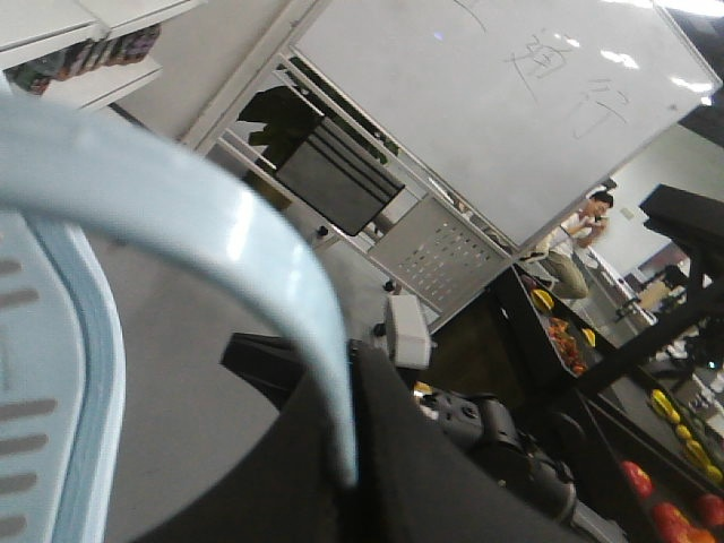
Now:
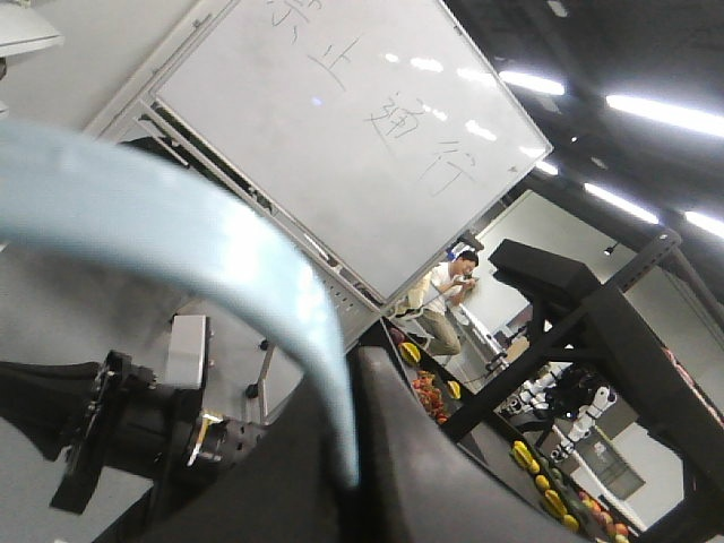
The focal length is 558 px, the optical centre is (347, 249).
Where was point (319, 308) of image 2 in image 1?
moved
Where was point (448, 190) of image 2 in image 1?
[595, 132]
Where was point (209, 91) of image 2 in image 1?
[345, 39]
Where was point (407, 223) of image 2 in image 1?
[546, 168]
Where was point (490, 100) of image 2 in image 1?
[650, 31]
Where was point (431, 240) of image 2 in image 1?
[572, 184]
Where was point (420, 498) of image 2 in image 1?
on the gripper
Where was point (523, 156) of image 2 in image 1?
[686, 93]
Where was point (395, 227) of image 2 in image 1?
[532, 173]
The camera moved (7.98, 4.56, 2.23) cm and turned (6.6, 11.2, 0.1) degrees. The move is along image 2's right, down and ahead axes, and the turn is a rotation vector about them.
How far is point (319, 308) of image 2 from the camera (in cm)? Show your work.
Match in image 1: it moved, so can't triangulate
Depth by eye ≈ 8.4 cm
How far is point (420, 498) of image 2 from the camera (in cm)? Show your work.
Match in image 1: it moves with the camera, so can't triangulate
Depth by eye ≈ 6.7 cm
